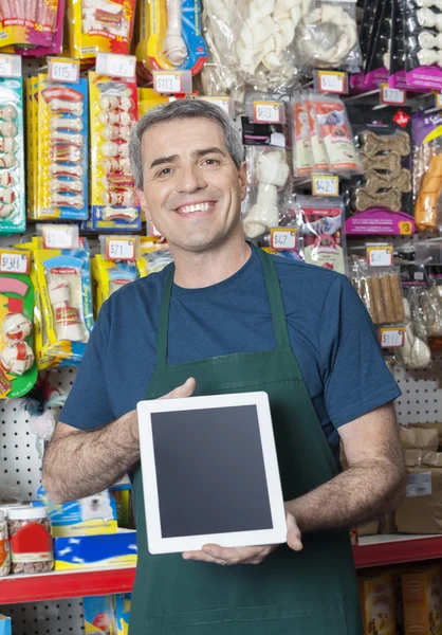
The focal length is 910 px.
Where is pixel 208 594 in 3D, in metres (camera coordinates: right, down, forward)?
(-0.02, 0.51, 1.68)

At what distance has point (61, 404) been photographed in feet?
9.73

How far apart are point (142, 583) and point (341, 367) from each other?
570 millimetres

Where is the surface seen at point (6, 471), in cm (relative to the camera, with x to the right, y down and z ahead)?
(-72, 52, 308)

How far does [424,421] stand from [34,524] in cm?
172

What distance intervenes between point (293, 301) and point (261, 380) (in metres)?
0.17

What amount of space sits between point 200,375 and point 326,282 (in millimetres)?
303

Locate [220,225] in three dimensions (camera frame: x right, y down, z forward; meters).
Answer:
(0.00, -0.18, 1.80)

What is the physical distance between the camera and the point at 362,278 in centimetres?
332

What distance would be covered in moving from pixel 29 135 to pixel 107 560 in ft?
4.46

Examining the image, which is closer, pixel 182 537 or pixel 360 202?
pixel 182 537

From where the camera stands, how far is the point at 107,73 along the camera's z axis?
2.96 m

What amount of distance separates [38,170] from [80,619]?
1568mm

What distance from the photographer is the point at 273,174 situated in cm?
314

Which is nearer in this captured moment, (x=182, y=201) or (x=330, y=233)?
(x=182, y=201)

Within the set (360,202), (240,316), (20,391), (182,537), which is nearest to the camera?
(182,537)

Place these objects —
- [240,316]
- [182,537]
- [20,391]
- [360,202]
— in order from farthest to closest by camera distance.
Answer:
[360,202] → [20,391] → [240,316] → [182,537]

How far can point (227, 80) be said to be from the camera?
3139 millimetres

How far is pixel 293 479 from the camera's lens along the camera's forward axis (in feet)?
5.68

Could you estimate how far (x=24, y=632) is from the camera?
3.17m

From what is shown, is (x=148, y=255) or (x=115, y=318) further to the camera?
(x=148, y=255)

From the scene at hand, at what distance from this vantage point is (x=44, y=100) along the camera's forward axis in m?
2.91

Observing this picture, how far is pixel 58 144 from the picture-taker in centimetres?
291
